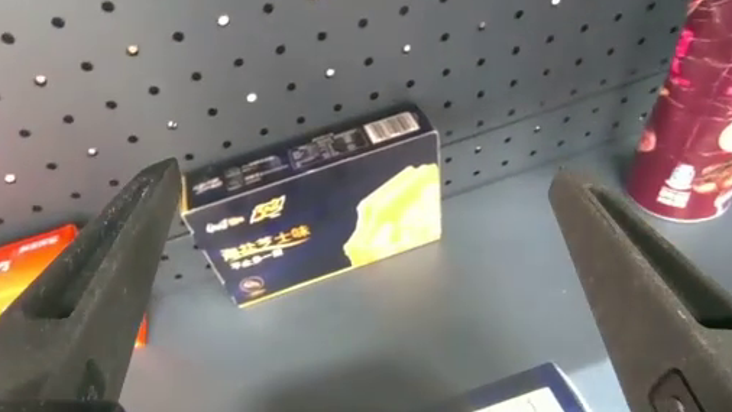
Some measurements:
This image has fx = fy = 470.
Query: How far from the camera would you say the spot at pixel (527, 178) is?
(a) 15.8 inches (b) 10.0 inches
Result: a
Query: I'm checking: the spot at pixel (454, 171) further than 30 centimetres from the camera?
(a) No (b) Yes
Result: b
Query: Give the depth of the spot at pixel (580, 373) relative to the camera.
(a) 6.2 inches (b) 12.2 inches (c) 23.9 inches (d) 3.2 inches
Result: b
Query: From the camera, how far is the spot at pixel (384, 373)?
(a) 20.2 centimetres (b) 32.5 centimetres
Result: b
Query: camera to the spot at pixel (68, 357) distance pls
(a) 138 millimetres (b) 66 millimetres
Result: b
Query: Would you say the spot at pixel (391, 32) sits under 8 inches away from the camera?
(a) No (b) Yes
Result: a
